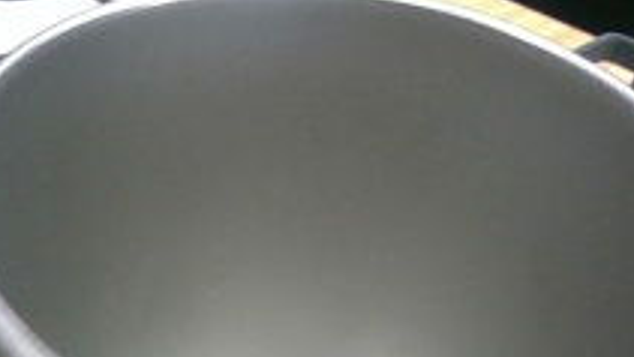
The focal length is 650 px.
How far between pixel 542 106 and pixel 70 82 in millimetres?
62

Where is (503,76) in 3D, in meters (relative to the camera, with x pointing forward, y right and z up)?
(0.093, 0.025, 0.014)

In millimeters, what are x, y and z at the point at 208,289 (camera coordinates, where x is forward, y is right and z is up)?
(108, -18, -18)

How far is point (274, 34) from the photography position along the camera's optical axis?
4.26 inches

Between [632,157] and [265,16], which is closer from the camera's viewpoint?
[632,157]

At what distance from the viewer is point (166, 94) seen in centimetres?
9.4

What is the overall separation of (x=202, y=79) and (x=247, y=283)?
0.116 ft

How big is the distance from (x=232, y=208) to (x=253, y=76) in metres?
0.023

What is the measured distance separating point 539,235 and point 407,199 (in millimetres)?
20

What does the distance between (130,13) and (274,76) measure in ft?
0.106

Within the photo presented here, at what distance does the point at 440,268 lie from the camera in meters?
0.104

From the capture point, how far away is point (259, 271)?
11.1cm

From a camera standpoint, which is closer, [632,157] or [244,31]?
[632,157]

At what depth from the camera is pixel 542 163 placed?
9.2 cm

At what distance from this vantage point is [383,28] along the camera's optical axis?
0.097 metres

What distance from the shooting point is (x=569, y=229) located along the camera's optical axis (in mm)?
89

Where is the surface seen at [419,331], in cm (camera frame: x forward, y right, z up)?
(10.7, 1.6, -2.4)

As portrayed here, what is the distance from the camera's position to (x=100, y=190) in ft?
0.288

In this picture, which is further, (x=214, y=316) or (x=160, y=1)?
(x=214, y=316)

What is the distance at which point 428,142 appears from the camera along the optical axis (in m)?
0.101

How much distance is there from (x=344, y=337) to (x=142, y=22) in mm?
62
